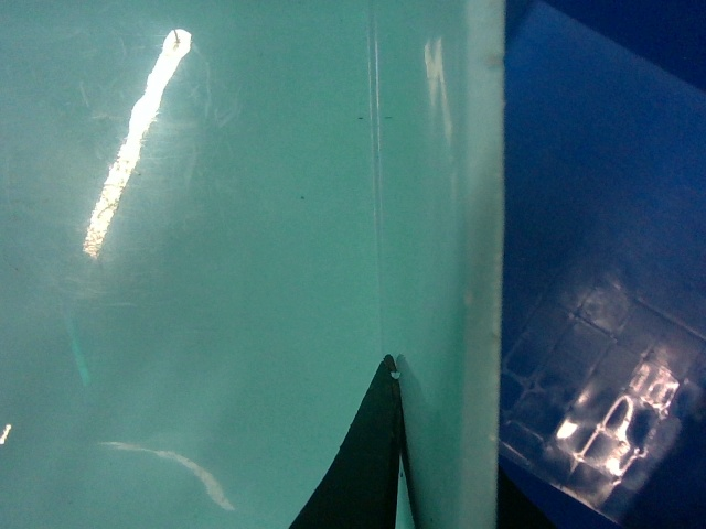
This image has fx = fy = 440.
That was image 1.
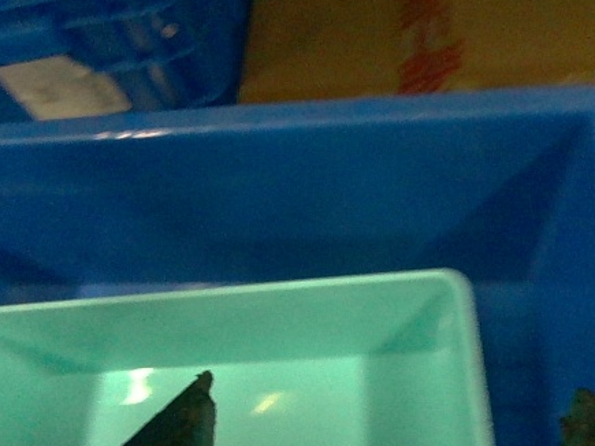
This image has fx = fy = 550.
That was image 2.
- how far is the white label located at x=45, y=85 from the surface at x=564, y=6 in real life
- 470 millimeters
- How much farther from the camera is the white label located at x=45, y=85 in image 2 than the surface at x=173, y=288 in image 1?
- 370 millimeters
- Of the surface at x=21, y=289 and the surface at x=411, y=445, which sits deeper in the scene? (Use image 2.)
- the surface at x=21, y=289
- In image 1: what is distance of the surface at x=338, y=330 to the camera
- 141 millimeters
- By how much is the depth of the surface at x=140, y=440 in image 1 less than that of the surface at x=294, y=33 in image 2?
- 417 millimeters
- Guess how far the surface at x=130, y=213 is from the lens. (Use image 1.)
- 140 millimeters
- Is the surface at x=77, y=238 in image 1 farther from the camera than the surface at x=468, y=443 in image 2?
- no
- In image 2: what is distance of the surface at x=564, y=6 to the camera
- 499 millimeters
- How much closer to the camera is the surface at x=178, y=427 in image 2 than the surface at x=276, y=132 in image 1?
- 54 millimeters
